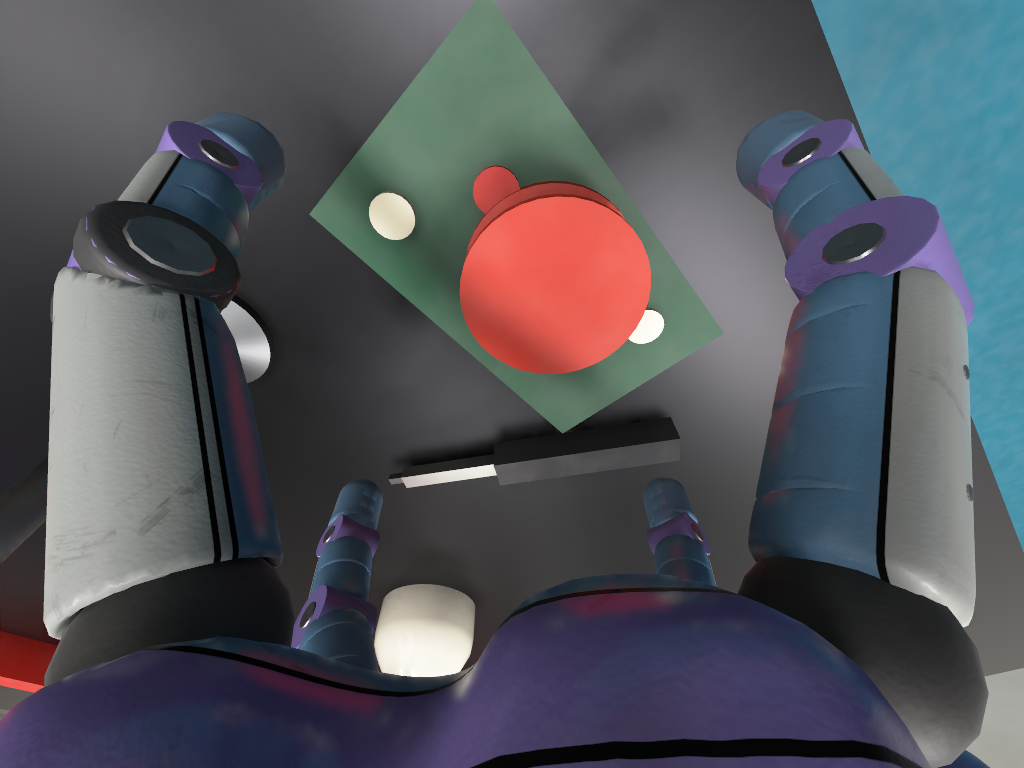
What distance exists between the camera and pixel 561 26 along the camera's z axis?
172 mm

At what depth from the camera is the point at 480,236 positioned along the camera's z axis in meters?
0.182

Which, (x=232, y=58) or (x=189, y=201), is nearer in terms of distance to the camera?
(x=189, y=201)

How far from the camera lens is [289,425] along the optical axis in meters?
0.306

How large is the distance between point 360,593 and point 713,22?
268mm

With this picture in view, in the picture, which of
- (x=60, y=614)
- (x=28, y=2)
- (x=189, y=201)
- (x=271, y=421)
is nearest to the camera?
(x=60, y=614)

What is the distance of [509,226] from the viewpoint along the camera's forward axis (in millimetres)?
180

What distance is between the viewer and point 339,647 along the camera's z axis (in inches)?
5.08

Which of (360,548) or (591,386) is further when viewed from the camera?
(591,386)

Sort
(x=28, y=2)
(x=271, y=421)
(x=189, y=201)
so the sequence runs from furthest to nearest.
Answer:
1. (x=271, y=421)
2. (x=28, y=2)
3. (x=189, y=201)

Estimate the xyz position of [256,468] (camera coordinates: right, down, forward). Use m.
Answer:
(-0.037, 0.012, 0.062)

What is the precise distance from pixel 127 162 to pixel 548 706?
28.6 centimetres

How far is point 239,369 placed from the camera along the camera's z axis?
0.070 metres

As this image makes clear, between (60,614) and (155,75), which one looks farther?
(155,75)

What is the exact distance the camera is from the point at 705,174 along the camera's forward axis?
0.675 ft

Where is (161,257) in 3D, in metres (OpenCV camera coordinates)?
(-0.057, -0.021, 0.068)

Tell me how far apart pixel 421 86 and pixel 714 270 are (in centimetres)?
17.4

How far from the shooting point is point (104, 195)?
21.1cm

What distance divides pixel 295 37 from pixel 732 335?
0.268 meters

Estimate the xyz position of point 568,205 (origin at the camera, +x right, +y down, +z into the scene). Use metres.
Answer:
(0.023, -0.074, 0.174)

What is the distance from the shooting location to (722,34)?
6.84 inches

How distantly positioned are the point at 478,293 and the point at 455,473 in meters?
0.162

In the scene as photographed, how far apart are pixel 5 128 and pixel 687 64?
0.309 metres
